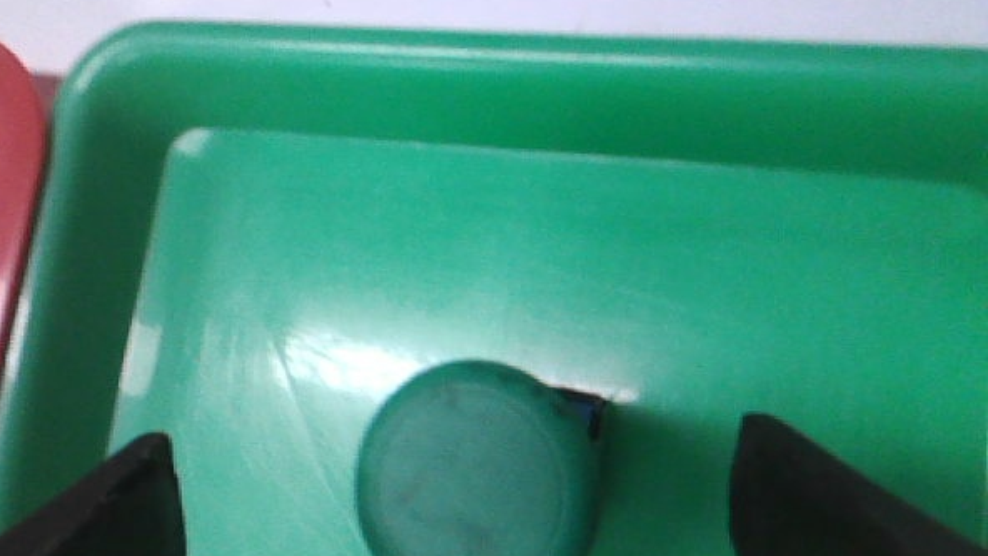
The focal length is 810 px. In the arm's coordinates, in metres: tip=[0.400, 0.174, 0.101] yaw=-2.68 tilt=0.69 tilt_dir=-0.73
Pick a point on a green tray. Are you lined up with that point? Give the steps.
Green tray: pixel (723, 231)
Going straight down, the gripper lands at: (465, 486)
Offset right in the image ≈ 0.041 m
Offset up in the image ≈ 0.056 m
Image right, in the arm's axes = (cos(yaw), sin(yaw)) = (cos(-2.68), sin(-2.68)) = (-0.895, -0.445)
Image up, in the arm's axes = (-sin(yaw), cos(yaw)) = (0.445, -0.895)
Move = offset right * image right + offset up * image up = 0.041 * (-0.895, -0.445) + 0.056 * (0.445, -0.895) = (-0.012, -0.068) m
New position = tip + move = (0.400, 0.174) + (-0.012, -0.068) = (0.388, 0.106) m
Distance to move = sqrt((-0.012)^2 + (-0.068)^2) = 0.069 m
Lined up (within 0.02 m)? 0.069 >= 0.02, so no
